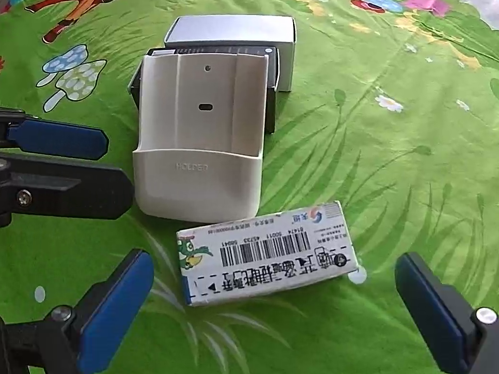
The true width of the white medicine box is 33 mm.
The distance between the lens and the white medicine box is 117 mm.
